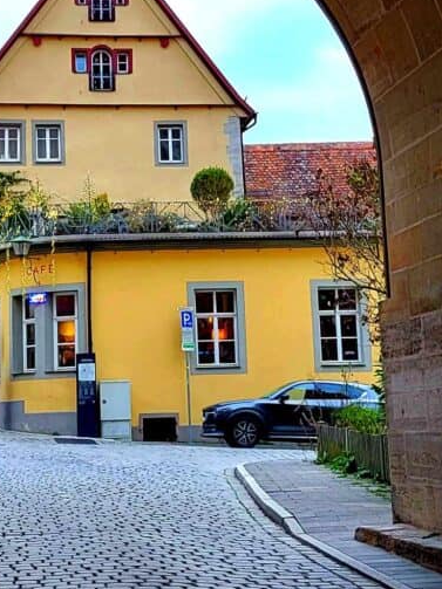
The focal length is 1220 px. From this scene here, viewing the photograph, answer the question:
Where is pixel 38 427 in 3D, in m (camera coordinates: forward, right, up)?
(24.27, -3.61, -2.63)

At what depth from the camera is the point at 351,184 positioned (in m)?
14.7

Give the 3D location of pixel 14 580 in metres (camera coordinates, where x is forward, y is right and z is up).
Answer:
(8.00, -1.33, -1.83)

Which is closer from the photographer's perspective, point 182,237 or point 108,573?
point 108,573

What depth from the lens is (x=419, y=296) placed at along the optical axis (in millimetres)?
9066

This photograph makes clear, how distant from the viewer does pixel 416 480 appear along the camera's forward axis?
9199mm

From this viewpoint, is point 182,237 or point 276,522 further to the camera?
point 182,237

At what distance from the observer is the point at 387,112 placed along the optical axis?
959 cm

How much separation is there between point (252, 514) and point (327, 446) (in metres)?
4.52

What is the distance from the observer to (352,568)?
8.42 metres

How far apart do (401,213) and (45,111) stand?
72.6ft

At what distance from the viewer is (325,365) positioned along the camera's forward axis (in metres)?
24.6

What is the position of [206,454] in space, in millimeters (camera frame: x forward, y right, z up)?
(19273, -228, -2468)

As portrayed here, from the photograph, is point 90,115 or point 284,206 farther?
point 90,115

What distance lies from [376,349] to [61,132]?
11.0 meters

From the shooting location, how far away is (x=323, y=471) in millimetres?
15183

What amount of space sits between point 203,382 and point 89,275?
120 inches

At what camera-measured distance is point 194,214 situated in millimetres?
28387

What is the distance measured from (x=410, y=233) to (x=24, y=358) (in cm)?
1657

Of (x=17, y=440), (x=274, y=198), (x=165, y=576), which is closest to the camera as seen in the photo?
(x=165, y=576)

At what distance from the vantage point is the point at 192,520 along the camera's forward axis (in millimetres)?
11170

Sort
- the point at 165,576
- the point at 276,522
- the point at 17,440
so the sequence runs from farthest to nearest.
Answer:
the point at 17,440, the point at 276,522, the point at 165,576

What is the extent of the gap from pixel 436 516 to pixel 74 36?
23540mm
